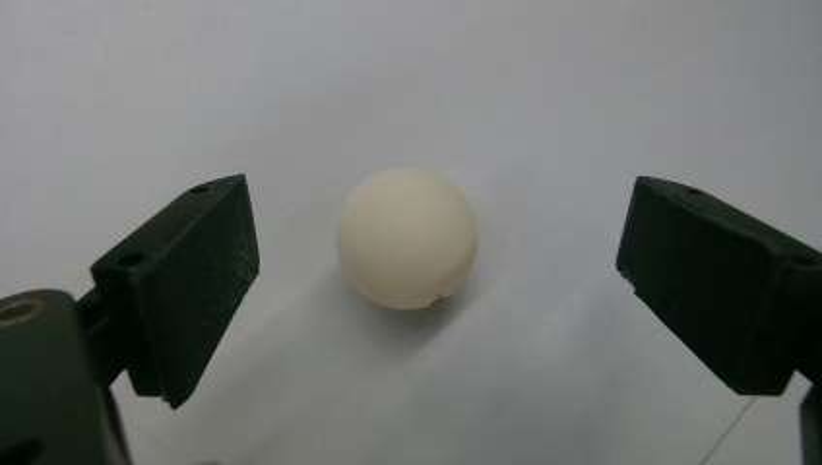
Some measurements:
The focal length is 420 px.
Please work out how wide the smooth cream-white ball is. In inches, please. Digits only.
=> 1.4
